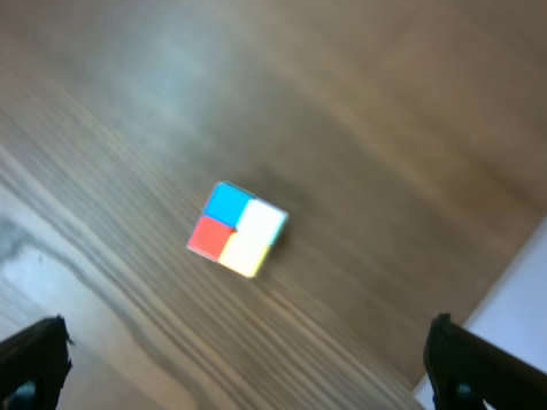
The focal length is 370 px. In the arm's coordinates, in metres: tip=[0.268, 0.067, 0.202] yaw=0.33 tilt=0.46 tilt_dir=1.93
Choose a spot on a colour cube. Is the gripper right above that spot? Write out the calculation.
Colour cube: at (239, 226)
Going straight down, the gripper lands at: (250, 251)
Error right in the image ≈ -0.007 m
Error up in the image ≈ 0.018 m
Image right, in the arm's axes = (cos(yaw), sin(yaw)) = (cos(0.33), sin(0.33)) = (0.946, 0.324)
Image up, in the arm's axes = (-sin(yaw), cos(yaw)) = (-0.324, 0.946)
Move = error right · image right + error up · image up = -0.007 · (0.946, 0.324) + 0.018 · (-0.324, 0.946) = (-0.012, 0.015) m
Target = tip + move = (0.268, 0.067) + (-0.012, 0.015) = (0.256, 0.082) m
Distance to move = √((-0.012)² + 0.015²) = 0.019 m
Lined up (within 0.02 m)? 0.019 < 0.02, so yes
